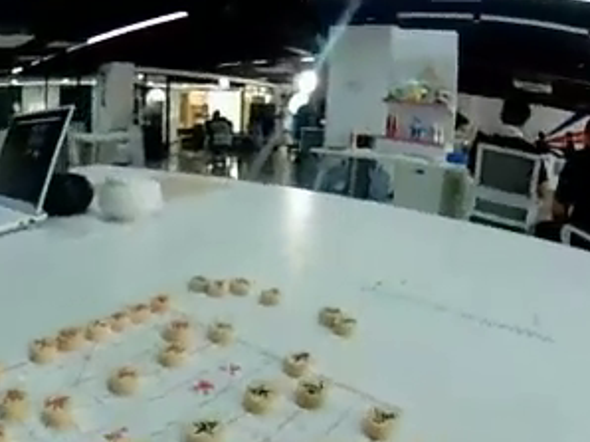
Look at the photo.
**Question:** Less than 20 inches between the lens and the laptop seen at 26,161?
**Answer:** no

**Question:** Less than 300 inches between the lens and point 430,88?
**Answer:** yes

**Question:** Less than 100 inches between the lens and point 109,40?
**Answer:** no

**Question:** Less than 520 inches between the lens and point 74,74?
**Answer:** yes

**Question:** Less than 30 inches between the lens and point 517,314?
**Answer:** yes

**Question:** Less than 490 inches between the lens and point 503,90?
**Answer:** yes

